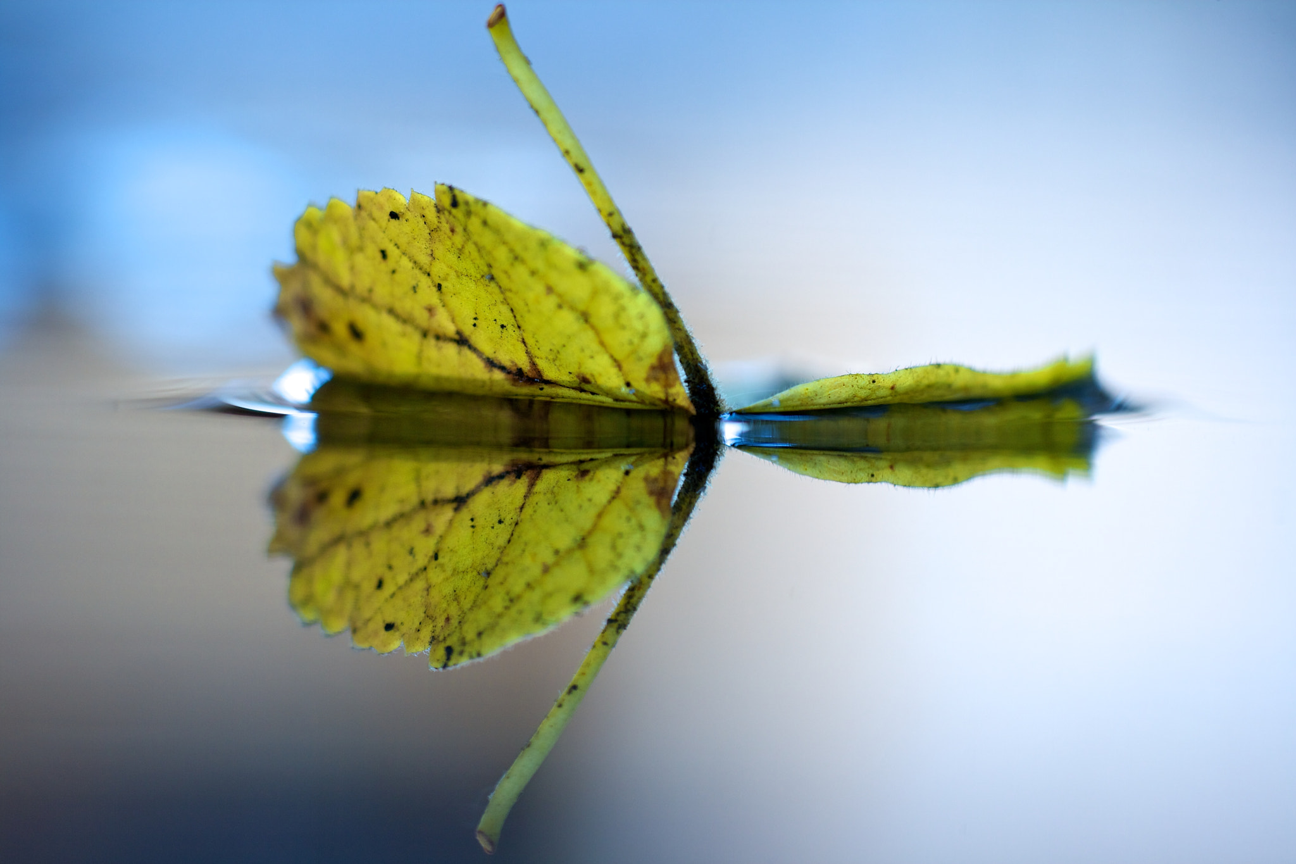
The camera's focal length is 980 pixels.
the leaf blade near <469, 304> end-to-end length - 2.5 cm.
